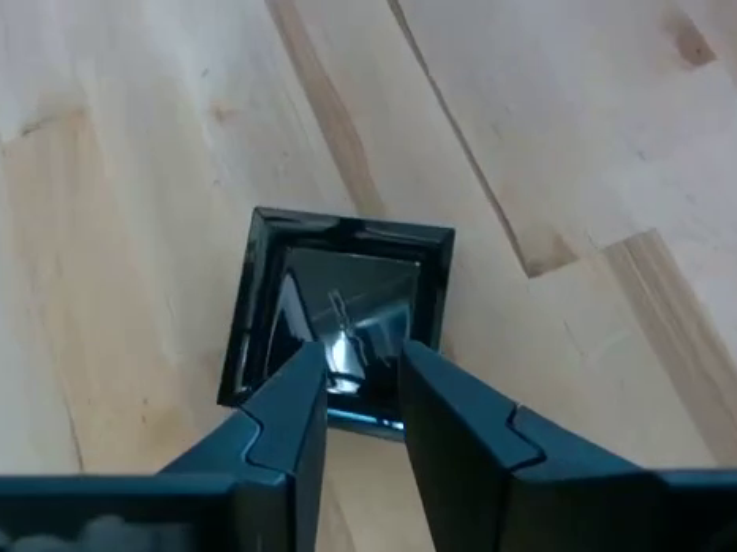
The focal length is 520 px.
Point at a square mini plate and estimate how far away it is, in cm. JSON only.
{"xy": [343, 282], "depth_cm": 16.5}
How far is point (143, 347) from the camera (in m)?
0.20
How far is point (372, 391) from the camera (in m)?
0.15
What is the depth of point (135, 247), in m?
0.20
